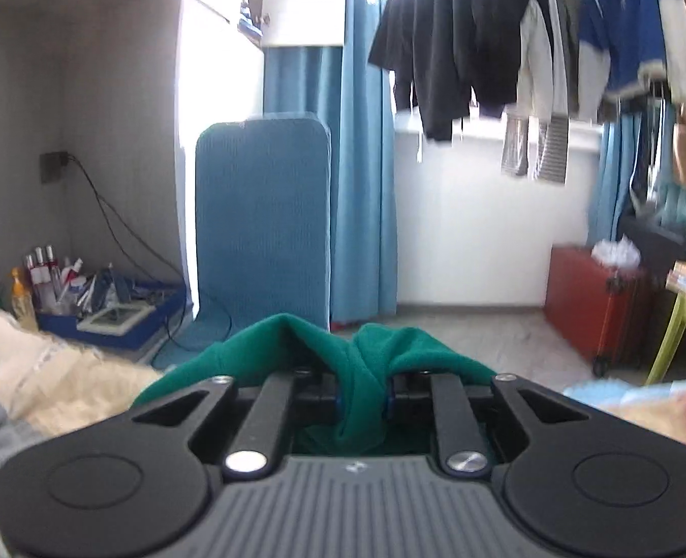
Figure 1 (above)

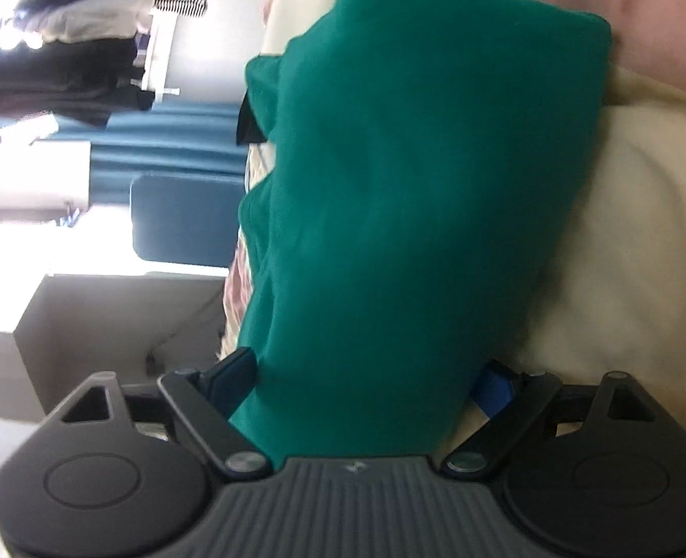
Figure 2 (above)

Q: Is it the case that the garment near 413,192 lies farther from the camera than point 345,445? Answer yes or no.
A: No
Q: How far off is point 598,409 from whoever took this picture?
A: Approx. 0.06 meters
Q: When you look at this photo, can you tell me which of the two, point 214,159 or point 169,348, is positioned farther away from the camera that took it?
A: Point 214,159
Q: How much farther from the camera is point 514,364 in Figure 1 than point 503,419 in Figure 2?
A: 1.37 meters
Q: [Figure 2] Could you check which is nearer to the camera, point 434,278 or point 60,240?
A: Point 434,278
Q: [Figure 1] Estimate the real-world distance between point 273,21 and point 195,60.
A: Approx. 0.74 meters
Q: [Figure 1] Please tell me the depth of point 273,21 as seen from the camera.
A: Approx. 1.45 meters
